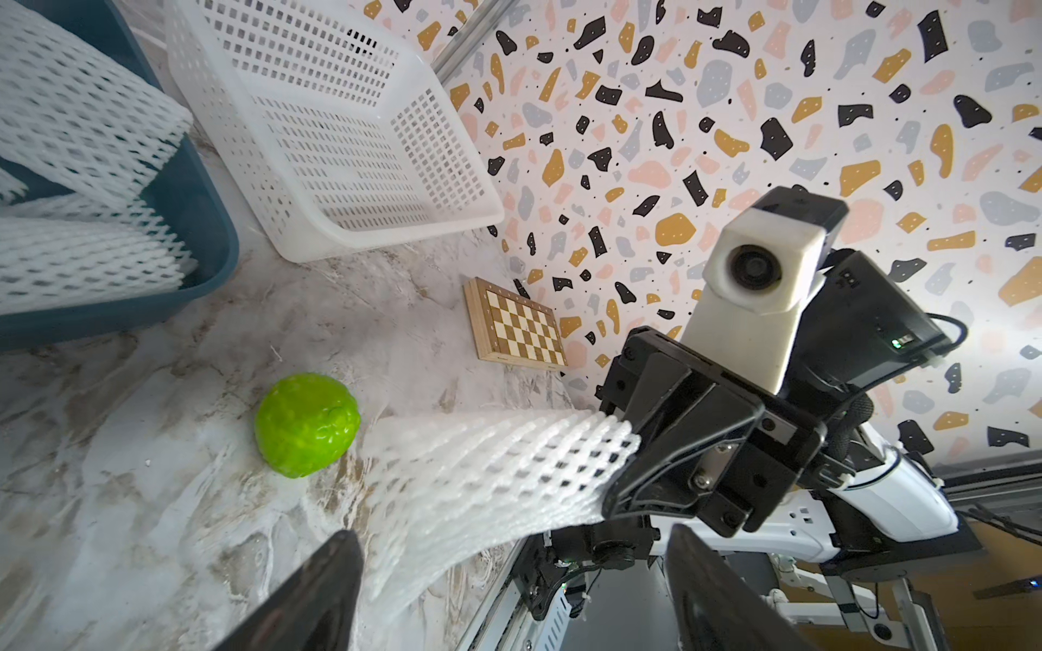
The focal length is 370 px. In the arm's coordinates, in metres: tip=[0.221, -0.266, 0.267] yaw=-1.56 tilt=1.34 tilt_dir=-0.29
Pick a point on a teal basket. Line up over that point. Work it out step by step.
Teal basket: at (182, 197)
Spot straight below the gripper: (408, 571)
Gap right in the image ≈ -0.129 m
Gap up in the image ≈ 0.218 m
Image right, in the arm's axes = (cos(yaw), sin(yaw)) = (cos(-1.56), sin(-1.56)) = (0.011, -1.000)
Image up, in the arm's axes = (-sin(yaw), cos(yaw)) = (1.000, 0.011)
Move = gap right × image right + gap up × image up = -0.129 × (0.011, -1.000) + 0.218 × (1.000, 0.011) = (0.217, 0.131) m
Target = tip + move = (0.221, -0.266) + (0.217, 0.131) = (0.438, -0.135) m
Distance to move = √(0.217² + 0.131²) = 0.253 m
Already lined up (within 0.02 m)? 0.253 ≥ 0.02, so no
